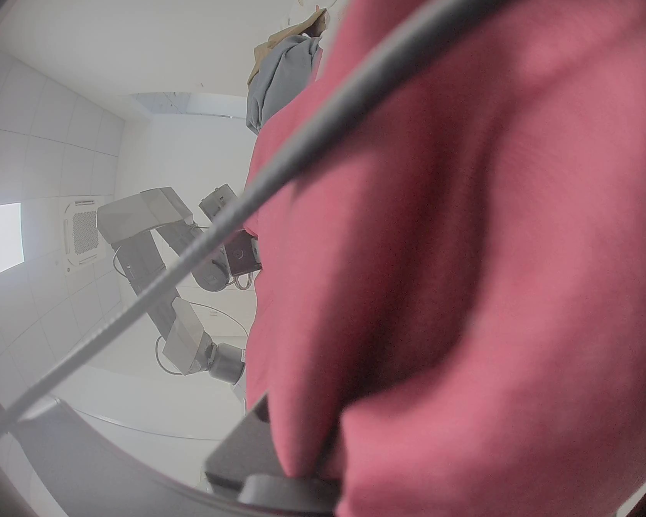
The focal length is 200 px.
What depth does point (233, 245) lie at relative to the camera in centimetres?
20.2

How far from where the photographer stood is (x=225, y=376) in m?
0.380

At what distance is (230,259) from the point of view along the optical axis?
0.200 metres

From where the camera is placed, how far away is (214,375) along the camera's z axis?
14.91 inches
